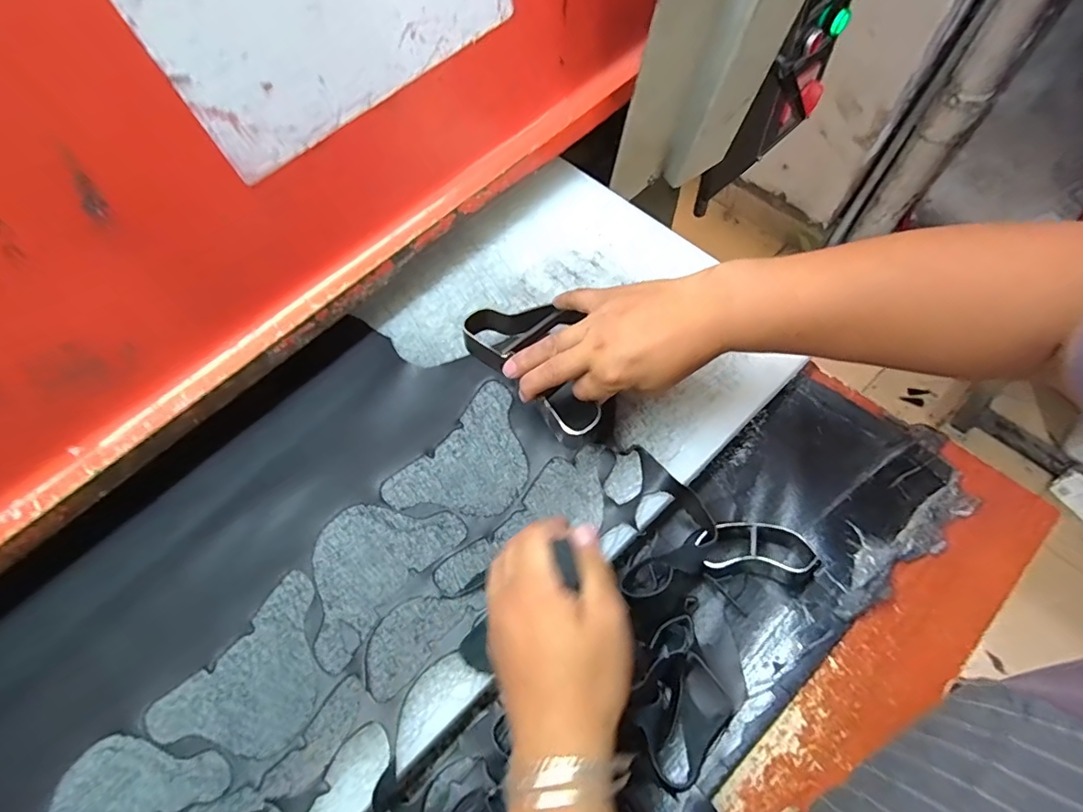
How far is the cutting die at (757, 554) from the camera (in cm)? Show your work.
Opposite edges: (694, 544), (819, 559)
True size ≈ 9.6 cm
Apparent size = sqrt((819 - 694)^2 + (559 - 544)^2) = 126 px
Focal length ≈ 510 px
Distance = focal length * true size / apparent size = 510 * 9.6 / 126 = 38.9 cm
